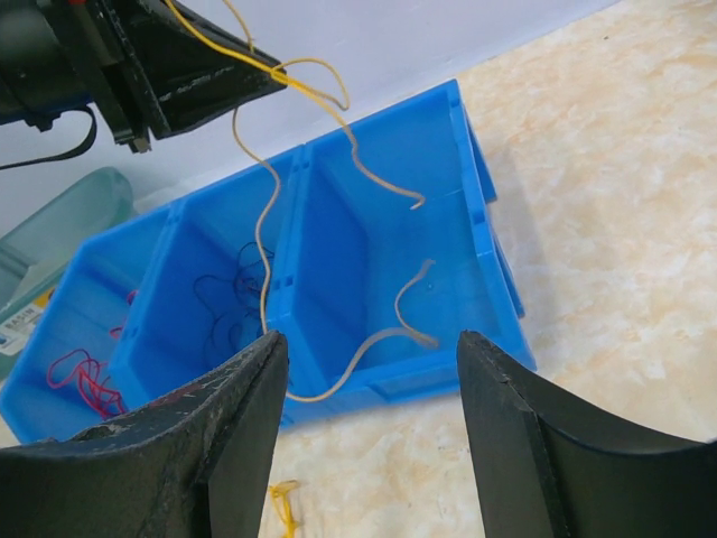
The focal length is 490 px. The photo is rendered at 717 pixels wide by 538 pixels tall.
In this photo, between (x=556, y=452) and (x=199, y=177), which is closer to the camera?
(x=556, y=452)

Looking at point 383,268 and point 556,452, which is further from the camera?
point 383,268

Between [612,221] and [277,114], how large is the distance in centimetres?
50.4

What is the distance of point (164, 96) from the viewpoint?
27.8cm

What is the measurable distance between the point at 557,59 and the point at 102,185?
0.698 metres

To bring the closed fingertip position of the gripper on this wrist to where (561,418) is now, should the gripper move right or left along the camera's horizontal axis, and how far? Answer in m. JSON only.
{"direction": "right", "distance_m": 0.029}

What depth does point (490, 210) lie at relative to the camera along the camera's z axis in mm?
455

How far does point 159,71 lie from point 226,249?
28.2 cm

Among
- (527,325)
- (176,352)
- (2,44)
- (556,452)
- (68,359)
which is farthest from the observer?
(68,359)

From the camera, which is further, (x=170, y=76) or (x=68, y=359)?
(x=68, y=359)

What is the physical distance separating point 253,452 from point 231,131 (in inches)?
27.60

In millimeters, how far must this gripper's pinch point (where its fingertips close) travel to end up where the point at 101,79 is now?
198

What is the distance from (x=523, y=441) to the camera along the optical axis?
82 millimetres

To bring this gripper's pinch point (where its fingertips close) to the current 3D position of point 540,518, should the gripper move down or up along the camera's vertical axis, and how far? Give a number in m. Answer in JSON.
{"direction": "down", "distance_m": 0.017}

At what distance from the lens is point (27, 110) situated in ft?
0.831

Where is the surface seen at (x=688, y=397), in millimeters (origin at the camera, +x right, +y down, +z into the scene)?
(202, 79, 282)

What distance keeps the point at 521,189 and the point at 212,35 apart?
0.992 feet

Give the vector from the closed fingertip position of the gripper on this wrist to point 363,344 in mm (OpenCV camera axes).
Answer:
(0, 43, 267)

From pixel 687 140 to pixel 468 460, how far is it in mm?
324

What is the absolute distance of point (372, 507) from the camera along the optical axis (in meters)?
0.339

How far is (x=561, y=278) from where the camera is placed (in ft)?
1.227

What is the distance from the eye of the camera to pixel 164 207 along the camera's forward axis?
20.66 inches

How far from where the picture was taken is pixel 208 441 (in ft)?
0.268

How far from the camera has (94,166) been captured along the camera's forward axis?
79.3cm

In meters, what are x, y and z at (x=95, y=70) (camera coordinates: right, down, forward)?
(-0.126, -0.096, 0.240)

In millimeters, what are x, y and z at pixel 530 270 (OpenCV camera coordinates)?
(143, 1, 393)

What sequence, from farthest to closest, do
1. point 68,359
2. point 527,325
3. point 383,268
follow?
point 68,359 > point 383,268 > point 527,325
